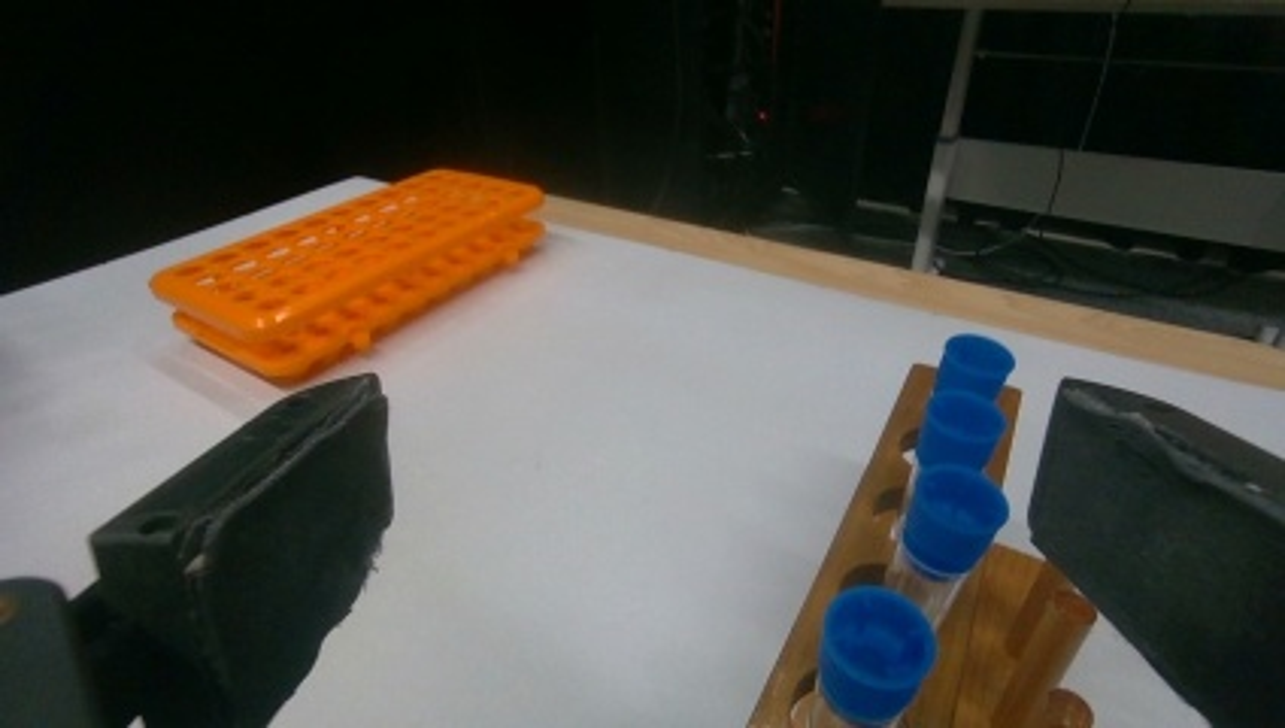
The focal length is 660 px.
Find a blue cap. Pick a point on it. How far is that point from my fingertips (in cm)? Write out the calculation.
Where the fingertips would meet: at (693, 401), depth ≈ 11.2 cm
Blue cap: at (877, 632), depth ≈ 10.4 cm
Ahead = object depth - fingertip depth = 10.4 - 11.2 = -0.8 cm
Right of the fingertips ≈ 2.9 cm
Down from the fingertips ≈ 3.6 cm
Total distance = sqrt(ahead^2 + right^2 + down^2) = sqrt((-0.8)^2 + 2.9^2 + 3.6^2) = 4.7 cm
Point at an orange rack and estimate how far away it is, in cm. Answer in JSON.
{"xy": [286, 298], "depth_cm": 37.1}
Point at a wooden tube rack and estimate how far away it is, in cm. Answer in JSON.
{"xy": [983, 656], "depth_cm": 21.2}
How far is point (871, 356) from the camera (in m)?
0.385
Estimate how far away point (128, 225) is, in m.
1.027
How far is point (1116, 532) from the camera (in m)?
0.074
